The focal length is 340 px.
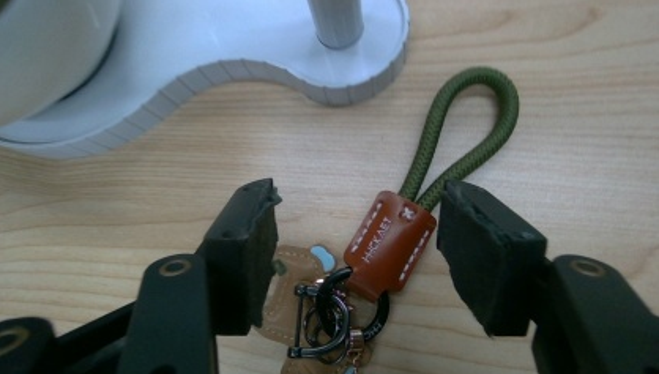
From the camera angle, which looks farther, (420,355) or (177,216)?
(177,216)

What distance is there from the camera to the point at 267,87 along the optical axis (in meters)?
0.16

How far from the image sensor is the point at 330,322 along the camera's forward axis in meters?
0.12

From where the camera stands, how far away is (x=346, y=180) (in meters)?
0.15

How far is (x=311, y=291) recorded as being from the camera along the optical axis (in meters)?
0.13

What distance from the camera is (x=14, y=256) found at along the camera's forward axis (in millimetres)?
164

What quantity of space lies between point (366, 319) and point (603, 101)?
128mm

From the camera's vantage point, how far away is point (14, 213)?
169 mm

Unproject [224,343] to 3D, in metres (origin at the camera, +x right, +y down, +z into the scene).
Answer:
(-0.043, 0.064, 0.141)

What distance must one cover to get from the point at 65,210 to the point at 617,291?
20.7 centimetres

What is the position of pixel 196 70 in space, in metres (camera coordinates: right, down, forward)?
(-0.060, -0.053, 0.154)

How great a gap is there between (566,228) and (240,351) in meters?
0.14

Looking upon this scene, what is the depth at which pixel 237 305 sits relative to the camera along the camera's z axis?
2.87 inches

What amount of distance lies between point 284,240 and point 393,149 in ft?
0.20

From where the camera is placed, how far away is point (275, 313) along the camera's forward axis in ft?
0.45

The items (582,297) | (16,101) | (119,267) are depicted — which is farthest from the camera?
(119,267)

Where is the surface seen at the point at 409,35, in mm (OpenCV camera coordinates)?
(33, -63, 142)

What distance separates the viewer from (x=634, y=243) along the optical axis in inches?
4.91

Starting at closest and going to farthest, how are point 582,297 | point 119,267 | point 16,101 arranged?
1. point 582,297
2. point 16,101
3. point 119,267

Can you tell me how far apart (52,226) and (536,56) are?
234 mm

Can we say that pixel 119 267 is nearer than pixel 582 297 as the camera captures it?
No

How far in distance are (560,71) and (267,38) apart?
0.12m

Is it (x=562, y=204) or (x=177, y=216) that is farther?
(x=177, y=216)
